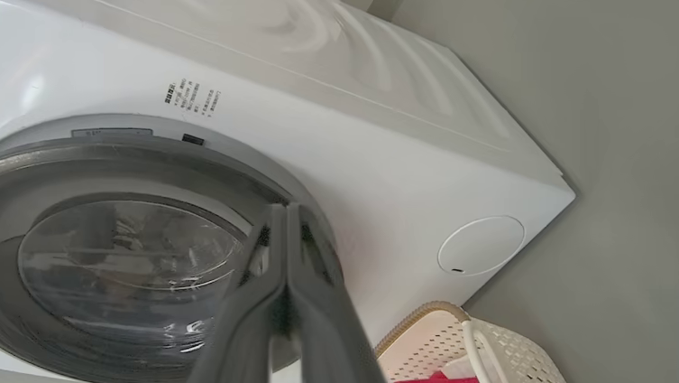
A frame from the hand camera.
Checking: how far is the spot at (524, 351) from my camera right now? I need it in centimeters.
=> 49.2 cm
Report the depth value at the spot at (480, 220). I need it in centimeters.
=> 54.3 cm
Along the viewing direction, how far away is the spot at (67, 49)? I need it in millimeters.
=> 324 mm
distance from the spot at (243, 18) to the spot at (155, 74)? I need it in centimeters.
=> 15.3 cm
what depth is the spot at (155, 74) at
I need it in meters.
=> 0.354 m
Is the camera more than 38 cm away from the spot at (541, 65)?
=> yes
